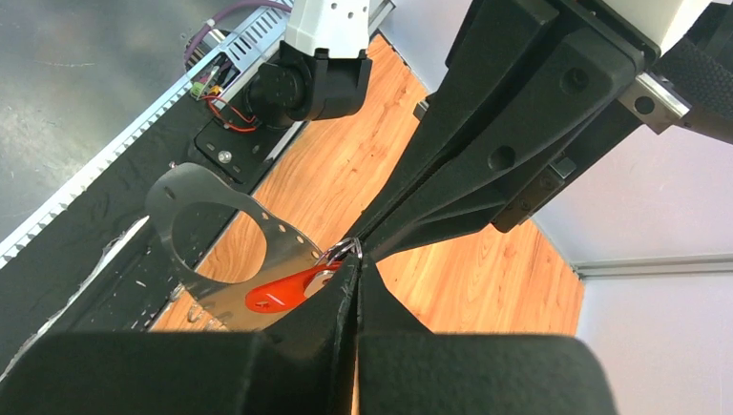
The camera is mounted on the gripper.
Which one is more in the foreground, the red key located at 276,292 or the spot at pixel 252,255?
=> red key located at 276,292
Can you tell how far the spot at pixel 7,67 is from the camera, in cm?
=> 34.7
Which object, the spot at pixel 617,218 or the spot at pixel 369,306, has more distance to the camera?
=> spot at pixel 617,218
Which of these is closer to the viewer: the spot at pixel 408,198 or the spot at pixel 605,53?
=> spot at pixel 605,53
